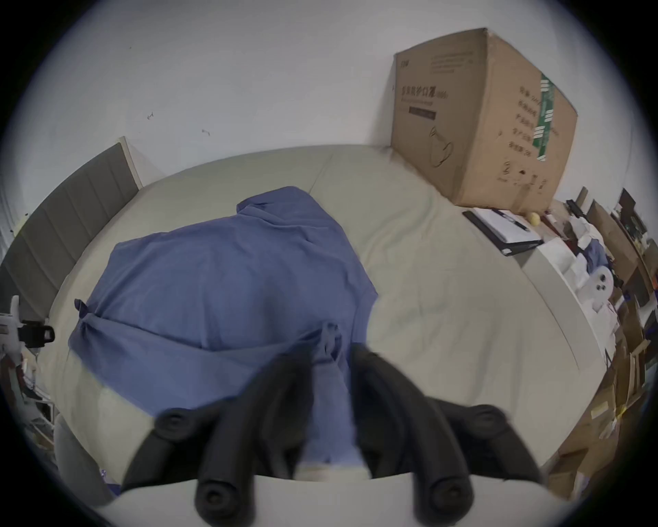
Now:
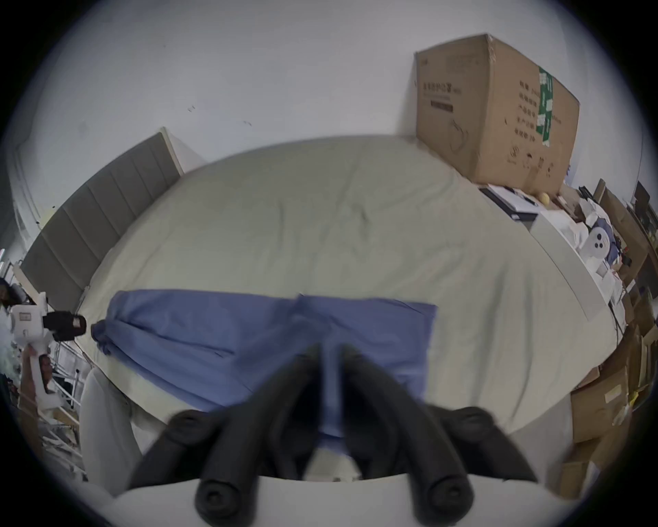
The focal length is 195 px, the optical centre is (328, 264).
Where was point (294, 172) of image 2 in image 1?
[241, 194]
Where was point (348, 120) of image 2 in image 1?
[314, 128]
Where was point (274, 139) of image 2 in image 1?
[234, 149]
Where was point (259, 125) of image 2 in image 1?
[219, 134]
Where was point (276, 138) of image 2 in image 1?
[236, 149]
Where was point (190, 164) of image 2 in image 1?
[149, 177]
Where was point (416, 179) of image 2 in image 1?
[387, 204]
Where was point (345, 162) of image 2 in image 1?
[302, 180]
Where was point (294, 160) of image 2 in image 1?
[246, 178]
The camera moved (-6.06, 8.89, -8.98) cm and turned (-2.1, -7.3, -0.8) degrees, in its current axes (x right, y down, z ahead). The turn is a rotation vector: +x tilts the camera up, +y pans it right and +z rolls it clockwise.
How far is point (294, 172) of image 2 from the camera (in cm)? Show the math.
Match in image 1: (241, 194)
Lens distortion: too large to triangulate
Depth ≈ 58.2 cm
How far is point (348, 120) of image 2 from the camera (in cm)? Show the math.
Match in image 1: (314, 128)
Lens distortion: too large to triangulate
Depth ≈ 85.3 cm
